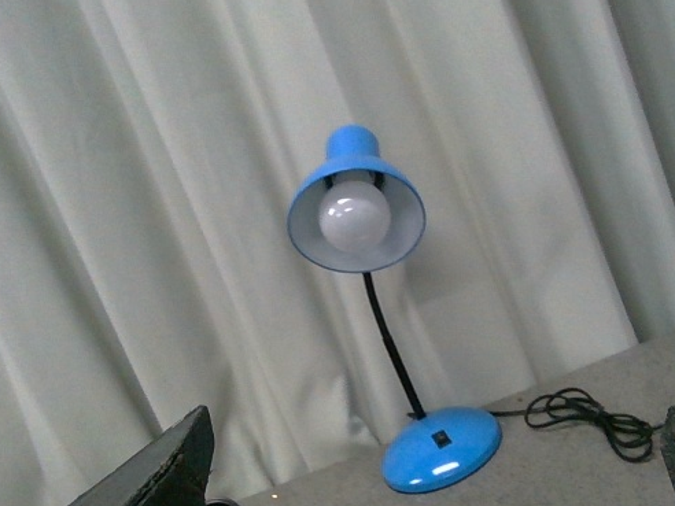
Operator: Is the blue desk lamp further left than the gripper is? Yes or no?
Robot: Yes
Operator: How far forward along the tool axis does the blue desk lamp sit relative to the gripper's fingertips, in centimeters? Digits only.
Robot: 33.7
